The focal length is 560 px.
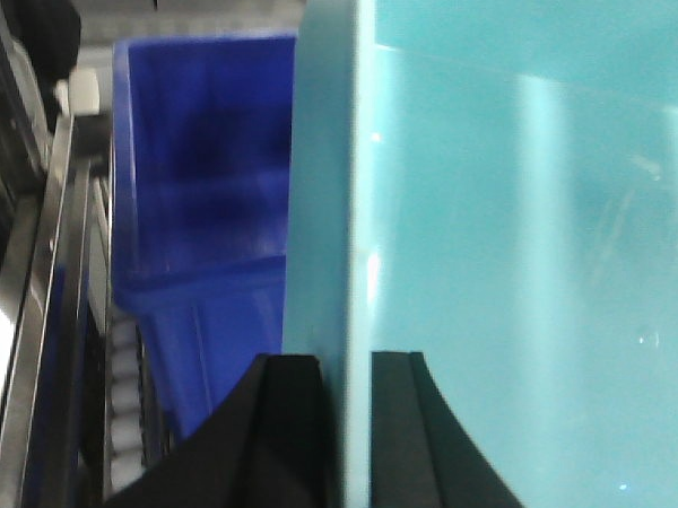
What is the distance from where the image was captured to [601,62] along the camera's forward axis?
0.242 m

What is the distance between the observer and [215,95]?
71.4cm

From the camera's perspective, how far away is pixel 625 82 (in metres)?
0.250

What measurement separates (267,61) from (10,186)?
1.123 feet

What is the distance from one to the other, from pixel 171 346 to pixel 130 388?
8.97 inches

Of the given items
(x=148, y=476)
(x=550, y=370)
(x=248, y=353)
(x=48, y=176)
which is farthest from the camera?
(x=48, y=176)

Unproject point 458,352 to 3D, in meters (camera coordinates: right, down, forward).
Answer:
(0.042, 0.035, 0.200)

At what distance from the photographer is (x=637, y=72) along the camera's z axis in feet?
0.811

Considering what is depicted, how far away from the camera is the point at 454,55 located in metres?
0.233

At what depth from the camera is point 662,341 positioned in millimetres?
229

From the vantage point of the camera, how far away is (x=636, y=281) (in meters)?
0.233

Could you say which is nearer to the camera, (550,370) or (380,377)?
(380,377)

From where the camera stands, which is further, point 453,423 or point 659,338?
point 659,338

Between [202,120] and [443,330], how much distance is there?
0.604 meters

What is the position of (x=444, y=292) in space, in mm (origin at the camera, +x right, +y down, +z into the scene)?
(38, 14, 206)

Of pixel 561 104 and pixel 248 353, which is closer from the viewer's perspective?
pixel 561 104

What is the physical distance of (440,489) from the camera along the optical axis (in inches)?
2.93

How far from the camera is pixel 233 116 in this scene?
741 millimetres

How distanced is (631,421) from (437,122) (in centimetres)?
13.5

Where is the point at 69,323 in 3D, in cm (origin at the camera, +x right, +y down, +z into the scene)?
(-26.3, 6.8, 54.8)

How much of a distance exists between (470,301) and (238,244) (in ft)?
1.531

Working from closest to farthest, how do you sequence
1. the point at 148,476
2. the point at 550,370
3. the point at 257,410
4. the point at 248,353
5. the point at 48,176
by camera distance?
the point at 148,476 < the point at 257,410 < the point at 550,370 < the point at 248,353 < the point at 48,176

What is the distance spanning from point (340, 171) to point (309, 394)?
0.046 m
